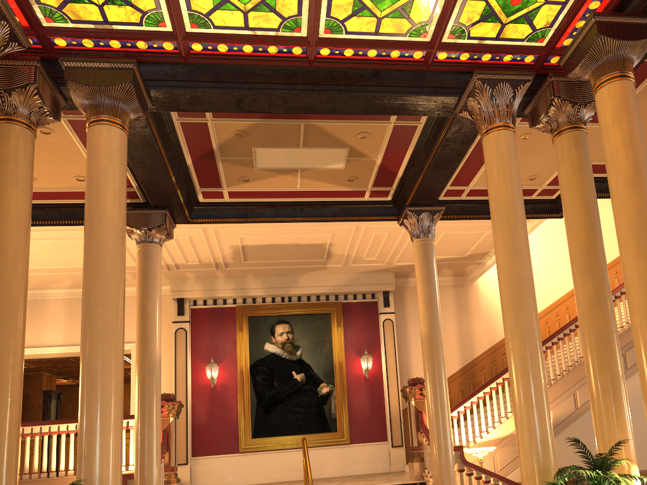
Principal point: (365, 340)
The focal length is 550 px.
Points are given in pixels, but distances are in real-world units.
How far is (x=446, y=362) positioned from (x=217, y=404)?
5651 mm

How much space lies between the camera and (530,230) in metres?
11.0

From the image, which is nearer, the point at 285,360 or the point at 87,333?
the point at 87,333

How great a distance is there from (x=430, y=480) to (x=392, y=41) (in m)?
6.39

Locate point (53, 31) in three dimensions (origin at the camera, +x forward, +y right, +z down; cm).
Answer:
(503, -291, -283)

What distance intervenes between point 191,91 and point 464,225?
6.49 metres

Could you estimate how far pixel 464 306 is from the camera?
46.8 ft

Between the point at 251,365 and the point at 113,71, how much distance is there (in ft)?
27.6

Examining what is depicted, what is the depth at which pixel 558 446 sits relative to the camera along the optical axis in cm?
996

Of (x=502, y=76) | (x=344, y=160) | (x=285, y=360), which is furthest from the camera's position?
(x=285, y=360)

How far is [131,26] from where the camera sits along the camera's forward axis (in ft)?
16.7

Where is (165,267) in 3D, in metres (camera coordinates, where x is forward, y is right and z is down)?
(11.80, -4.34, -1.57)

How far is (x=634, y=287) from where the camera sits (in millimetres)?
4791

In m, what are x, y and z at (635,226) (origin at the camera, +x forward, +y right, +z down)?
(4.83, 2.35, -1.00)

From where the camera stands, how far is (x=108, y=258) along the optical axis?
489cm

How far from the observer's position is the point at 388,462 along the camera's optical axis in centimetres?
1293

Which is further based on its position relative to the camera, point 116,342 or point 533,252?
point 533,252

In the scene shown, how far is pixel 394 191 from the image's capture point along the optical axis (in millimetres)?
8879

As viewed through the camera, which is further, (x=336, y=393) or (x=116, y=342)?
(x=336, y=393)

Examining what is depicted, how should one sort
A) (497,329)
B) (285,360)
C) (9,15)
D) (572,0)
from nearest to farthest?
(9,15), (572,0), (285,360), (497,329)

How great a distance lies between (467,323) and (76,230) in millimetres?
9079

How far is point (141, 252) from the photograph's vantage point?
26.6 ft

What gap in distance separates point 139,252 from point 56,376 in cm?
921
